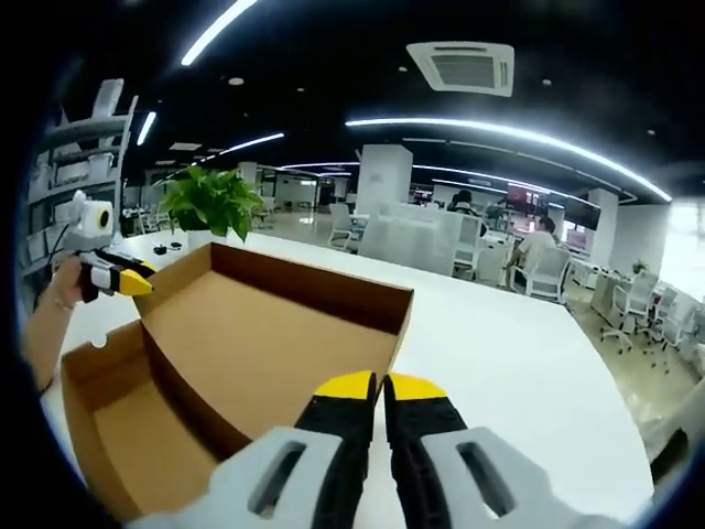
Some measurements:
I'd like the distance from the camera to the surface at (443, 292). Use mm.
Around 669 mm.
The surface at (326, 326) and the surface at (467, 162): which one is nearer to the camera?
The surface at (326, 326).
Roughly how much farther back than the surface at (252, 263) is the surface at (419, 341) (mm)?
Around 140 mm.
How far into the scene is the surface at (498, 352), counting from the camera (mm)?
Around 375 mm.
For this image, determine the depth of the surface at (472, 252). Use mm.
Around 2180 mm.
